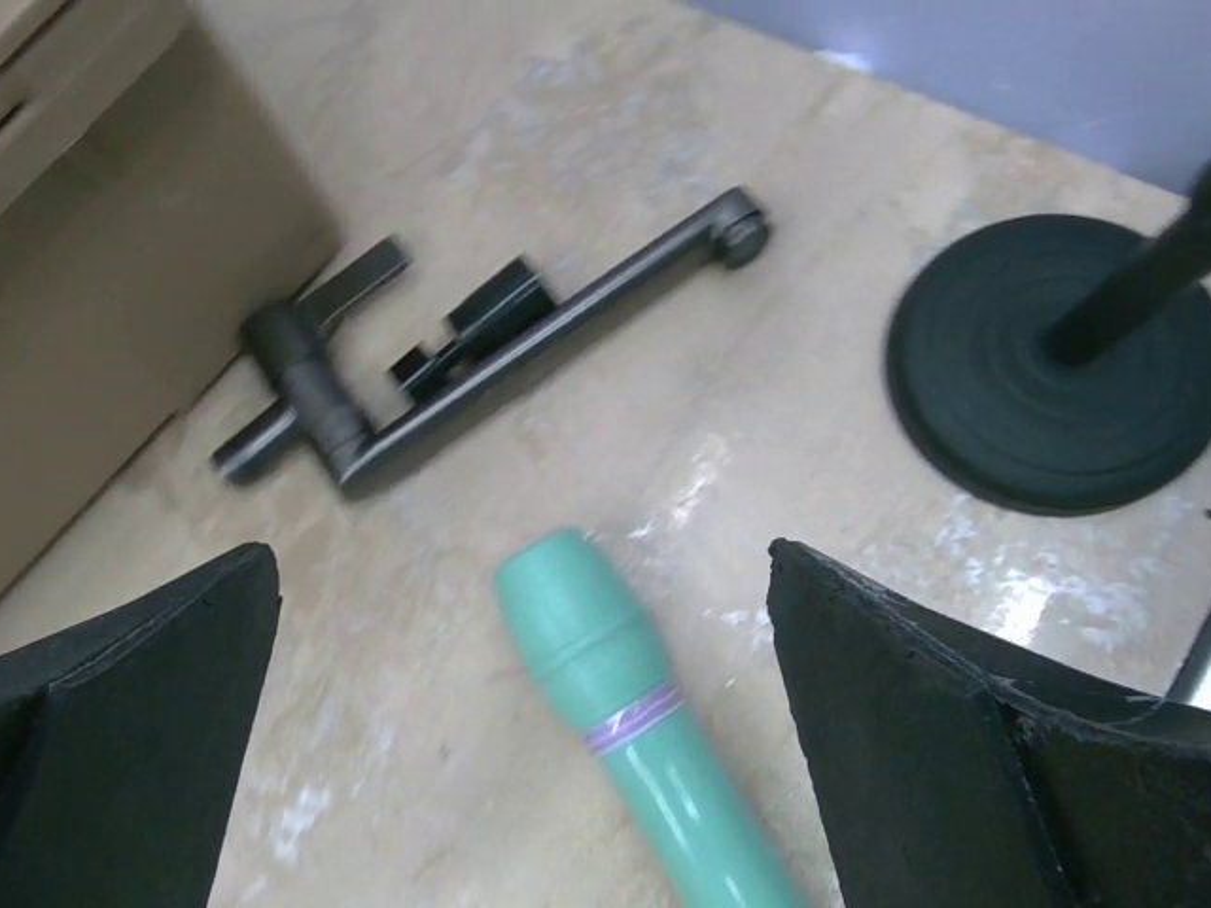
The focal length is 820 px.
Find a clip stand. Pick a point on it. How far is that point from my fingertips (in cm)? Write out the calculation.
Where the fingertips would meet: at (515, 611), depth ≈ 14.8 cm
Clip stand: at (1060, 369), depth ≈ 27.9 cm
Forward = object depth − fingertip depth = 27.9 − 14.8 = 13.1 cm
Right of the fingertips ≈ 18.5 cm
Down from the fingertips ≈ -5.9 cm
Straight-line distance = √(forward² + right² + down²) = √(13.1² + 18.5² + (-5.9)²) = 23.4 cm
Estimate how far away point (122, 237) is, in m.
0.26
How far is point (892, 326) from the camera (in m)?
0.30
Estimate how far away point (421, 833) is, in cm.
29.8
